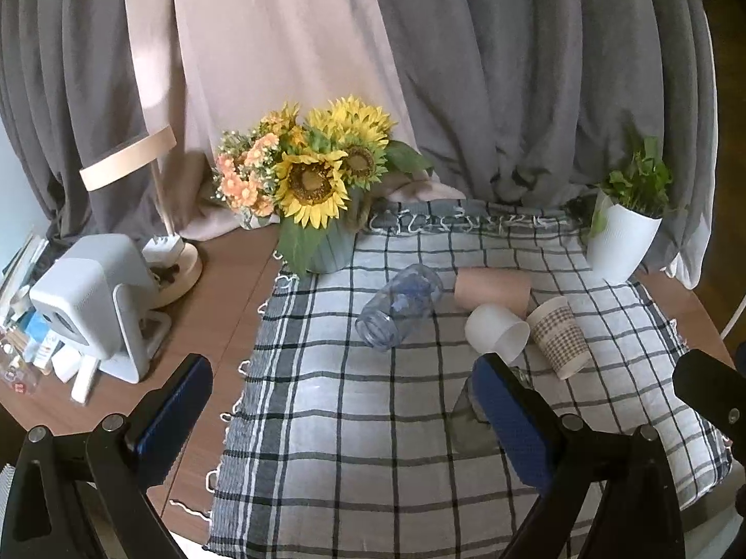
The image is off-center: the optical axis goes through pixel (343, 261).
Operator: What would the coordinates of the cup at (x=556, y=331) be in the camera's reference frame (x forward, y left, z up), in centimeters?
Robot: [31.9, -26.2, -8.1]
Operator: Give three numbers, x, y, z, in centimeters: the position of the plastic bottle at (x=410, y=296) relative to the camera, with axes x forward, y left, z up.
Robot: [38.4, -8.4, -3.8]
